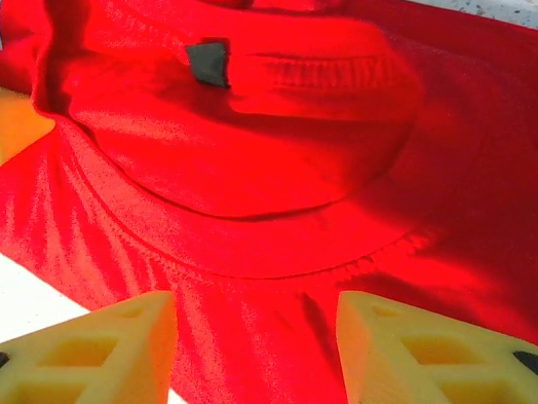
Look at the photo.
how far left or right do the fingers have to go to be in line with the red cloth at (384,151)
Right: 4.3 cm.
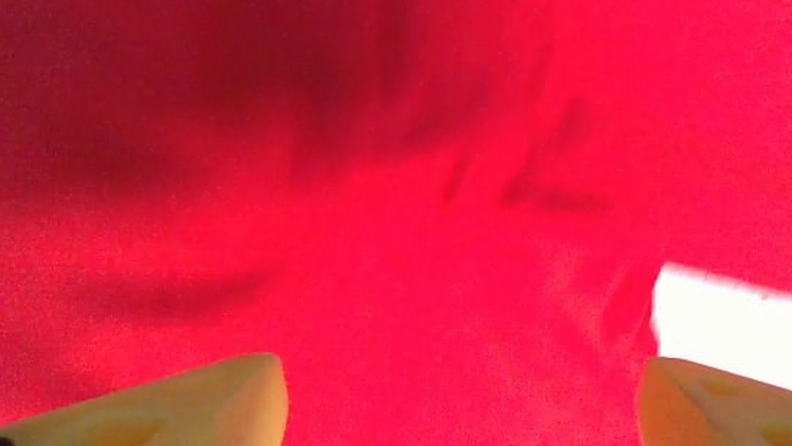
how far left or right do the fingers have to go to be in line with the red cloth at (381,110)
Left: 2.0 cm.
